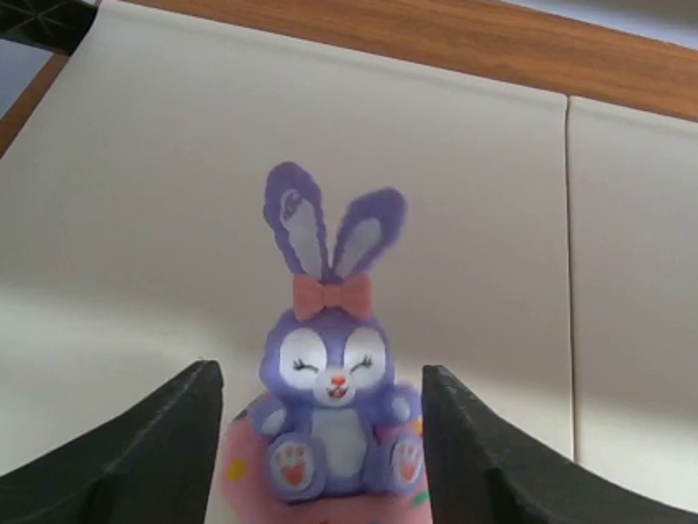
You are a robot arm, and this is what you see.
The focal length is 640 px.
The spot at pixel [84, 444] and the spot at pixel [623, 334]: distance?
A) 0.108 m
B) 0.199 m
B
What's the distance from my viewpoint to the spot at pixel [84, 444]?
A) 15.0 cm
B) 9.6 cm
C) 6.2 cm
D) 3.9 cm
B
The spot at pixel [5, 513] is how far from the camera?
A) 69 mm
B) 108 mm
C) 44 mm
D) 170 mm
A
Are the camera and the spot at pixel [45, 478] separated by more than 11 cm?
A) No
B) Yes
A
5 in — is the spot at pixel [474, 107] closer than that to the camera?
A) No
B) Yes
A
